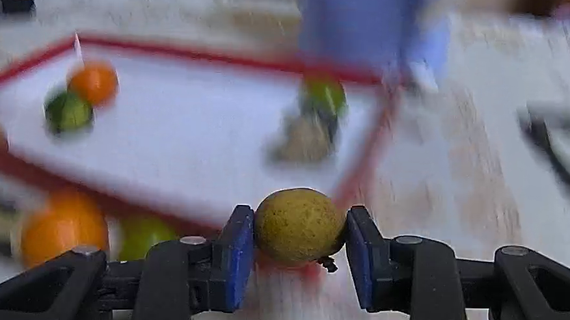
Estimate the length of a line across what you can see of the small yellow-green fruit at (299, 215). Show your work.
True span ≈ 2.1 cm
Edge pixels: (299, 188), (299, 264)
Apparent span = 264 − 188 = 76 px
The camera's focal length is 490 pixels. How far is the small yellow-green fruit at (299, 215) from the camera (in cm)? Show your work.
Depth = focal length × true span / apparent span = 490 × 2.1 / 76 = 13.5 cm
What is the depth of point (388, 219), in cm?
26.4
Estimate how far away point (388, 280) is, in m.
0.093
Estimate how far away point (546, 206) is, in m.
0.270
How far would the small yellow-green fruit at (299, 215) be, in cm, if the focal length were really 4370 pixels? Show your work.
Depth = focal length × true span / apparent span = 4370 × 2.1 / 76 = 120.8 cm
